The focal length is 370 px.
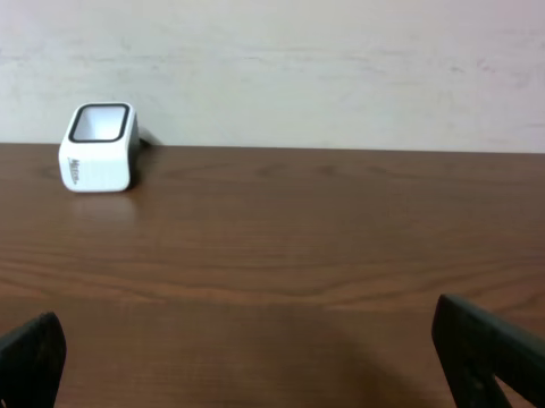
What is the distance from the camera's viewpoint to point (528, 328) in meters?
0.315

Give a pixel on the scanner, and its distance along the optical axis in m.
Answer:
[97,147], 0.433 m

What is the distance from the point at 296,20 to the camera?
1.678 ft

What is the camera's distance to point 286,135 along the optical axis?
0.600m

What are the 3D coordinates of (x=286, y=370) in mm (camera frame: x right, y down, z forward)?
(10, 119, 266)

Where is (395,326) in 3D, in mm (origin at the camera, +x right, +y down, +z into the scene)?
(98, 99, 306)

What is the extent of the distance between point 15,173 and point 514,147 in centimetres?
76.8

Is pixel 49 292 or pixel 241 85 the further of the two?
pixel 241 85

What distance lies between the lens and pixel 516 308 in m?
0.333

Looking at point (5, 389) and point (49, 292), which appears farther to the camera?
point (49, 292)

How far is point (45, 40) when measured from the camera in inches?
19.96

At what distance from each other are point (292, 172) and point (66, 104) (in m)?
0.375

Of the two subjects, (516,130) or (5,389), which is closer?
(5,389)

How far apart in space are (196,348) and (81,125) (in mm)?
345

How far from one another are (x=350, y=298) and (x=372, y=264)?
0.184 ft

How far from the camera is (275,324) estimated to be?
0.985 feet

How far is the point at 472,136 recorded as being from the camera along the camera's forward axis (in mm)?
612

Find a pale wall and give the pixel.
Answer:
(332,68)

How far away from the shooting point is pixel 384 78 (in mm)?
558
